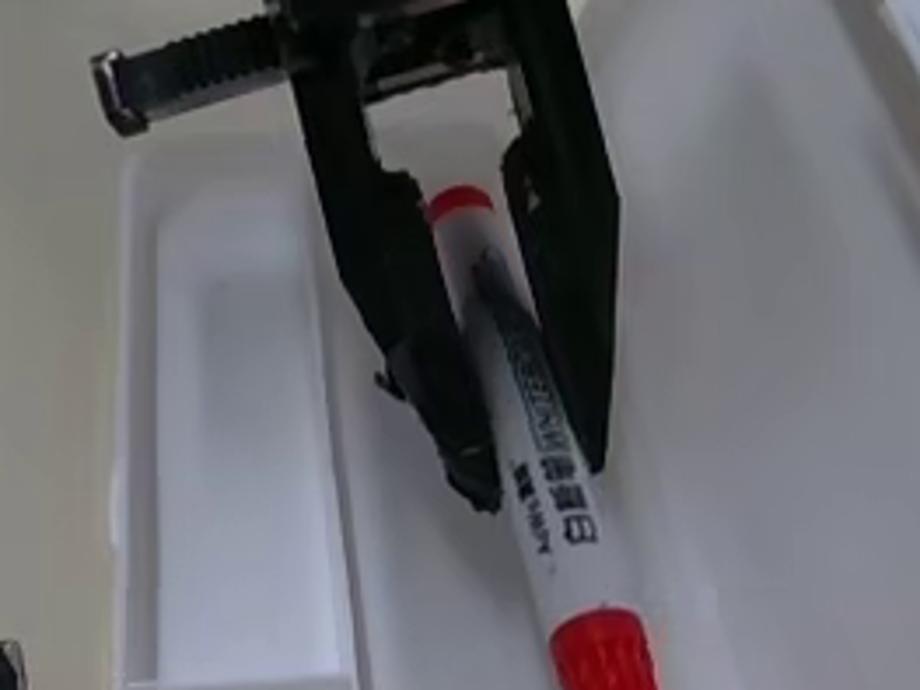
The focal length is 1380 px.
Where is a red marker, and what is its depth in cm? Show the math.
Position in the image: (578, 586)
Opposite edges: (515, 534), (595, 509)
Span in pixels = √((595 - 515)² + (534 - 509)²) = 84 px
Real span ≈ 1.3 cm
Distance from the camera = focal length × real span / span in pixels = 1380 × 1.3 / 84 = 21.4 cm
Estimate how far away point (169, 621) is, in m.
0.237
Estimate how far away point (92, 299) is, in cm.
27.8
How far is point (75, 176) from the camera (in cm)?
29.9
